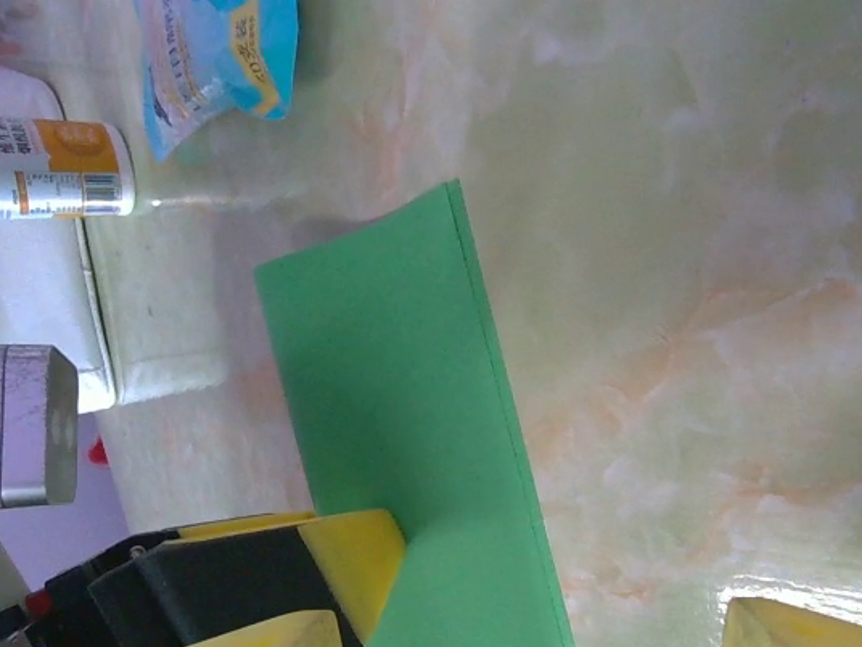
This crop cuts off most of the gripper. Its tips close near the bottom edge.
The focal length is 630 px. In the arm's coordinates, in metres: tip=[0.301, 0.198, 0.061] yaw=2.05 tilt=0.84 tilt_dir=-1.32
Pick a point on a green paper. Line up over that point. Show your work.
Green paper: at (380, 322)
Spot straight below the gripper: (709, 522)
Error right in the picture ≈ -0.113 m
Error up in the picture ≈ 0.029 m
Picture right, in the arm's axes = (cos(yaw), sin(yaw)) = (cos(2.05), sin(2.05)) = (-0.461, 0.887)
Picture up, in the arm's axes = (-sin(yaw), cos(yaw)) = (-0.887, -0.461)
Move = error right × picture right + error up × picture up = -0.113 × (-0.461, 0.887) + 0.029 × (-0.887, -0.461) = (0.026, -0.114) m
New position = tip + move = (0.301, 0.198) + (0.026, -0.114) = (0.327, 0.084) m
Distance to move = √(0.026² + (-0.114)²) = 0.117 m
Lined up before the move (within 0.02 m)? 0.117 ≥ 0.02, so no
